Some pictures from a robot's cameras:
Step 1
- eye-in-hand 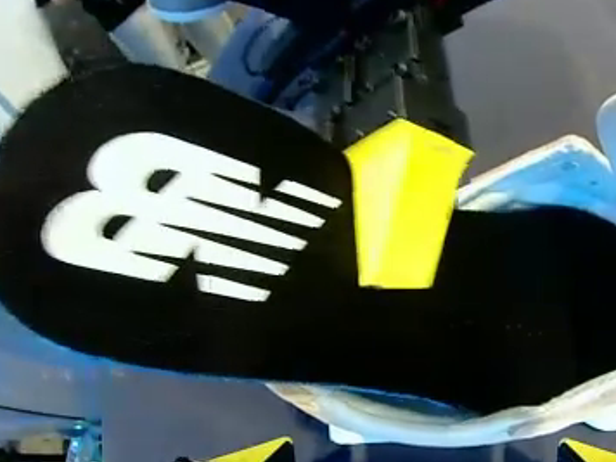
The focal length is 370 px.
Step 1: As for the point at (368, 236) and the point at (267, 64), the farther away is the point at (267, 64).
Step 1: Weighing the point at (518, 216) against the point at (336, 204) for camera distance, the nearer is the point at (336, 204).
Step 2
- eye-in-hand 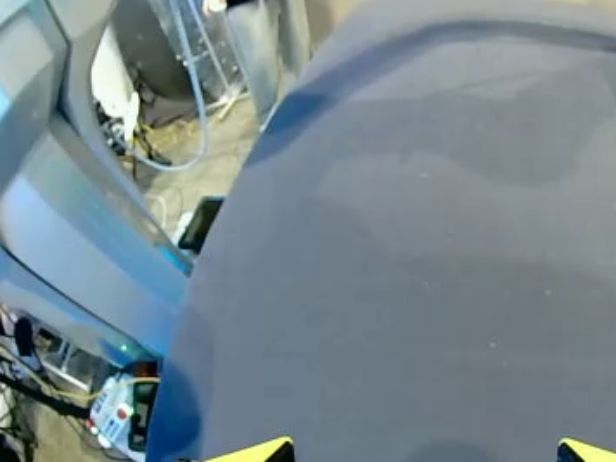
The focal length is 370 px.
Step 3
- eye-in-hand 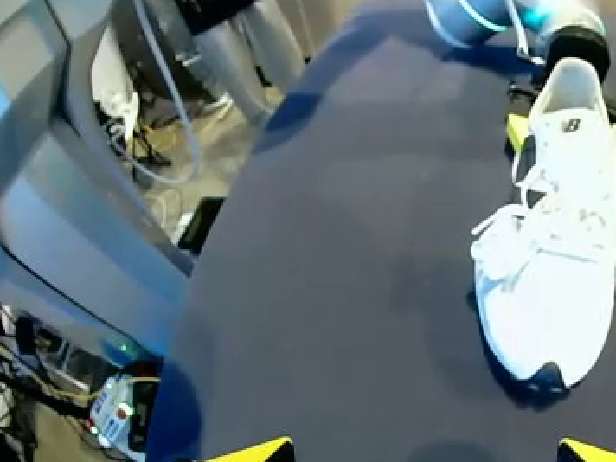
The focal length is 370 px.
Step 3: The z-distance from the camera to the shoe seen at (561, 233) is 7.3 inches.
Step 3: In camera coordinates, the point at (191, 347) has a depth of 13.4 inches.
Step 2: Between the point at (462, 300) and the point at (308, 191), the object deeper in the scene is the point at (308, 191).
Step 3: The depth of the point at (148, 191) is 85.7 inches.
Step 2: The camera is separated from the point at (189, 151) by 88.5 inches.
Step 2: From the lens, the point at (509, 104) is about 15.7 inches away.
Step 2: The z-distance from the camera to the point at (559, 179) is 12.0 inches.
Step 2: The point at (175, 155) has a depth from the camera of 90.9 inches.
